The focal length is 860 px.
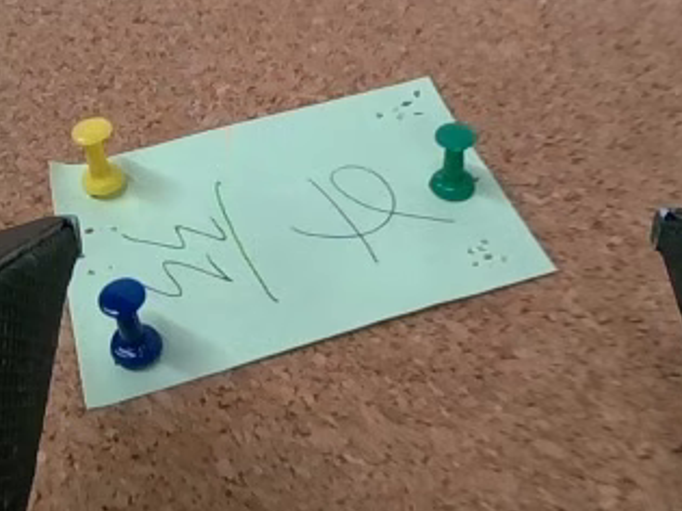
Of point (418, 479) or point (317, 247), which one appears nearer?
point (418, 479)

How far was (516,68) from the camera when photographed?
6.70 inches

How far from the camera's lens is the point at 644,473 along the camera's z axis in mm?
117

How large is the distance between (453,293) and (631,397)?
1.14 inches

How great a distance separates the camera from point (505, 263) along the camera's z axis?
13.9cm

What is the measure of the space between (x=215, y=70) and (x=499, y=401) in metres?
0.088

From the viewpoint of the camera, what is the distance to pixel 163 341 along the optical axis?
0.129m

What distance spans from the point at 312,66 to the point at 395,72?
1.7cm

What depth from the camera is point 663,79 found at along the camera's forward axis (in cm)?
16.8

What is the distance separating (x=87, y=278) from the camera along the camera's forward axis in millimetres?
136

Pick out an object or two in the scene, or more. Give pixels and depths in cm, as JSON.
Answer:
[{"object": "yellow pushpin", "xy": [98, 154], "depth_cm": 14.2}, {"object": "dark green pushpin", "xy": [453, 159], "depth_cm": 14.2}, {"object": "blue pushpin", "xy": [124, 321], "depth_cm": 12.0}, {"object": "green note", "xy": [302, 239], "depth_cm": 14.1}]

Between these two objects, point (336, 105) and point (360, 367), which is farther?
point (336, 105)

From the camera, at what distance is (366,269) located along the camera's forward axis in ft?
0.451

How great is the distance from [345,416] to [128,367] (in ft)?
0.106

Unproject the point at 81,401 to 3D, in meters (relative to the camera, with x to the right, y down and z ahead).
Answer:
(-0.037, 0.021, 0.122)

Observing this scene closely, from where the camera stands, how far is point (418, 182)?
150 mm

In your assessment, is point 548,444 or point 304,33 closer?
point 548,444

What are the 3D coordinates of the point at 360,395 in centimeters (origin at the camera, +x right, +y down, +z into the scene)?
(0.3, 2.0, 12.4)
